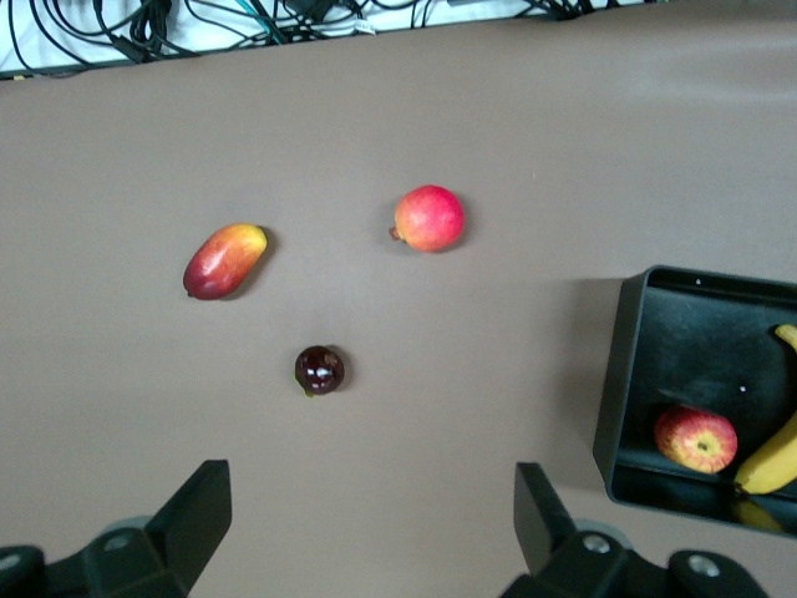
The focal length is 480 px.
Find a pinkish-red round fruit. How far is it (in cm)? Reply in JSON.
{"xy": [430, 217], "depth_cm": 52.8}
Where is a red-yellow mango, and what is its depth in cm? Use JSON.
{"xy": [224, 259], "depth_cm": 58.3}
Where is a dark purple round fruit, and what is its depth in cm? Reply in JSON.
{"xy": [318, 369], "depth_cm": 57.2}
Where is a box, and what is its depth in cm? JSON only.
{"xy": [619, 375], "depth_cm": 51.1}
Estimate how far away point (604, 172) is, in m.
0.568
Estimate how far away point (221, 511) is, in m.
0.144
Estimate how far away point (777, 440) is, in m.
0.527
